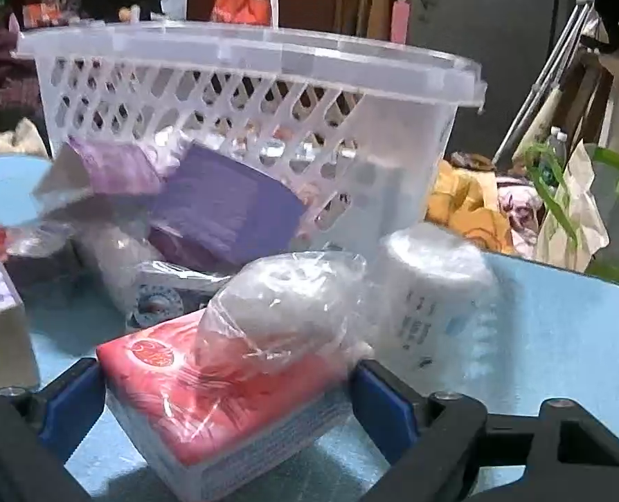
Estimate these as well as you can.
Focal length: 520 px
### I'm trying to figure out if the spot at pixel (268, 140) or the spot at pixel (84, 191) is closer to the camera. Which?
The spot at pixel (84, 191)

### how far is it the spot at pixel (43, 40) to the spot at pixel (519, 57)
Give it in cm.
Approx. 259 cm

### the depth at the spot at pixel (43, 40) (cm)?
Approx. 26 cm

